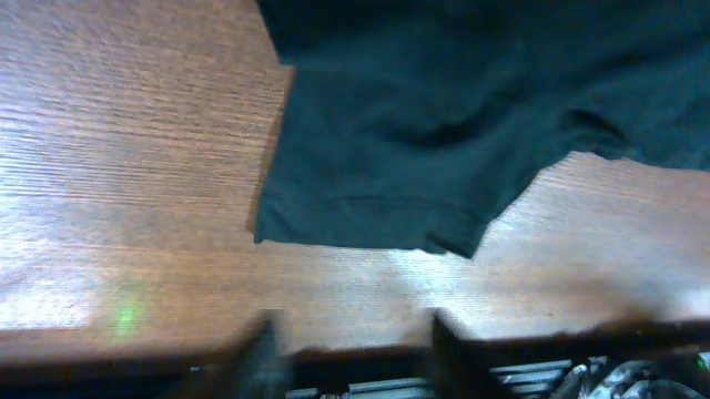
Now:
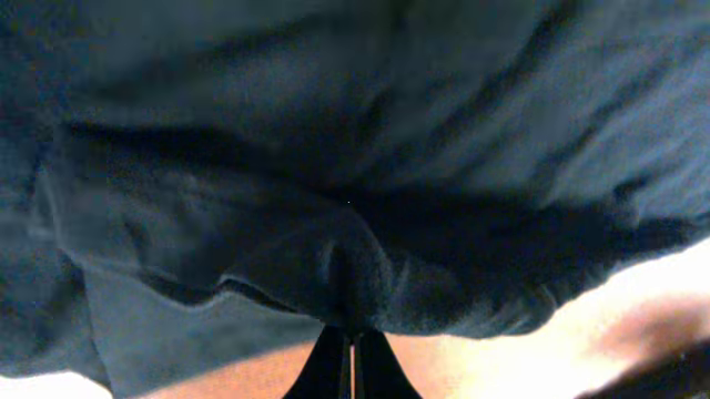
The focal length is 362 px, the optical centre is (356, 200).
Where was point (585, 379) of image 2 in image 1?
[575, 315]
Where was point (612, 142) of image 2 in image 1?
out of view
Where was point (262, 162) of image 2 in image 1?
out of view
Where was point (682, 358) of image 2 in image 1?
[639, 334]
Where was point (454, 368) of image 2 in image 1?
[511, 234]
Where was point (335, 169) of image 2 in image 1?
out of view
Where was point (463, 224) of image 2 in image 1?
[620, 56]
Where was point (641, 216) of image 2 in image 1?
out of view
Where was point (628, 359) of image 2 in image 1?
[610, 312]
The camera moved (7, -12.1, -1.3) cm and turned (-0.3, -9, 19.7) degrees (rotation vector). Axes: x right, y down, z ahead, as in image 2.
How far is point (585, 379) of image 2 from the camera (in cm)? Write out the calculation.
Match in image 1: (575, 315)
Lens distortion: small
Without the rotation = (575, 315) rotated by (0.3, 9, -19.7) degrees = (691, 226)
Shift in y = 226 − 379 = -153 px
Pixels from centre = 226 − 200 = 26 px
Depth = (focal length × move down − pixels from centre × move ahead) ÷ shift = (362 × (-12.1) − 26 × (-1.3)) ÷ (-153) = (-4380.2 − (-33.8)) ÷ (-153) = -4346.4 ÷ (-153) = 28.4 cm
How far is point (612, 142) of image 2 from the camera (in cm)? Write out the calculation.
Match in image 1: out of view, so can't triangulate
Depth ≈ 16.4 cm
